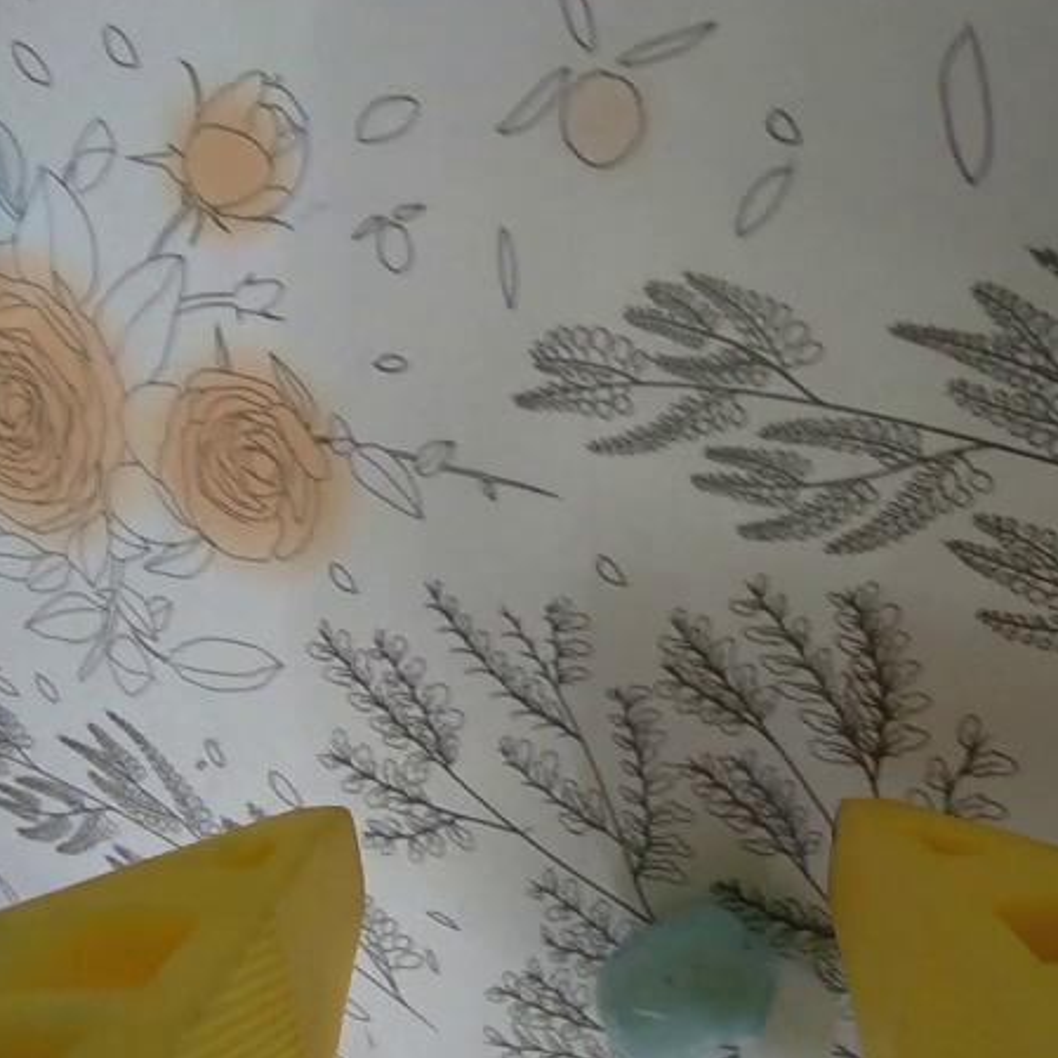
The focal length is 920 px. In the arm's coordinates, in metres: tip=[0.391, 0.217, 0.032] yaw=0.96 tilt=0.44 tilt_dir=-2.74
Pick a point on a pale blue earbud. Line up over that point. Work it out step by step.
Pale blue earbud: at (686, 993)
Spot straight below the gripper: (652, 760)
Gap right in the image ≈ 0.007 m
Gap up in the image ≈ -0.022 m
Image right, in the arm's axes = (cos(yaw), sin(yaw)) = (cos(0.96), sin(0.96)) = (0.574, 0.819)
Image up, in the arm's axes = (-sin(yaw), cos(yaw)) = (-0.819, 0.574)
Move = gap right × image right + gap up × image up = 0.007 × (0.574, 0.819) + (-0.022) × (-0.819, 0.574) = (0.022, -0.007) m
Target = tip + move = (0.391, 0.217) + (0.022, -0.007) = (0.413, 0.210) m
Length of the move = √(0.022² + (-0.007)²) = 0.023 m
Lined up before the move (within 0.02 m)? 0.023 ≥ 0.02, so no
